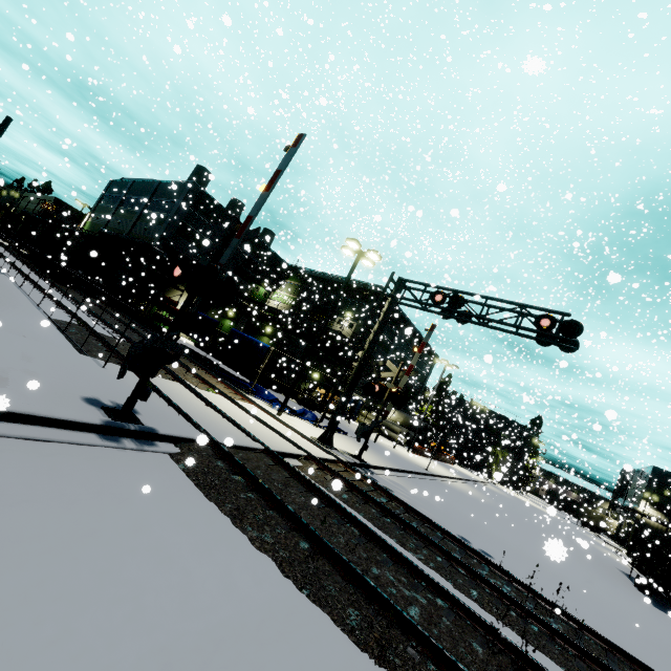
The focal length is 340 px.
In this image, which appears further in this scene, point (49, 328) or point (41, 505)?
point (49, 328)

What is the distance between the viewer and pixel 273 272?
4594 centimetres

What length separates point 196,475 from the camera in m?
6.81

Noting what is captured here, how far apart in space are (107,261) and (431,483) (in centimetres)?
3331

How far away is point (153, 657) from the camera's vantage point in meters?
3.01

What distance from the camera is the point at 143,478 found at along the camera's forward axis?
19.1 feet

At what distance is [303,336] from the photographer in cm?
3800

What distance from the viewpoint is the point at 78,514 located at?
4.27 meters

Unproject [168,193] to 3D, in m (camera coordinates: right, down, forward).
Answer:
(-18.60, -15.80, 37.31)

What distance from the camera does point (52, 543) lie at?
367cm

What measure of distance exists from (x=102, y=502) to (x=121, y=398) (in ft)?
13.9

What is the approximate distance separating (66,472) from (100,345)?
31.8ft

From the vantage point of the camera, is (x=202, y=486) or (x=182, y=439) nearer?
(x=202, y=486)

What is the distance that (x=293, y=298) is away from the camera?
44.5 metres

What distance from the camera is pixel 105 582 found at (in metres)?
3.51

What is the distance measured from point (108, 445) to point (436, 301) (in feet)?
41.0

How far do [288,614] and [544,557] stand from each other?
17.9 m

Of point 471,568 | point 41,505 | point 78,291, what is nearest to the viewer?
point 41,505

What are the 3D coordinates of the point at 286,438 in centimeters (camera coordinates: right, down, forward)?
(-184, 389, 1265)

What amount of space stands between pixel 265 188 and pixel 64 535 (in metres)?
7.02

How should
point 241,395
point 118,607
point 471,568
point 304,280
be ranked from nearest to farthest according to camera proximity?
point 118,607 → point 471,568 → point 241,395 → point 304,280

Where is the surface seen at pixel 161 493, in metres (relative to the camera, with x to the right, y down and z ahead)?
(-2.93, 2.66, 5.66)

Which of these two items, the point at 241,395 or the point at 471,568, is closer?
the point at 471,568
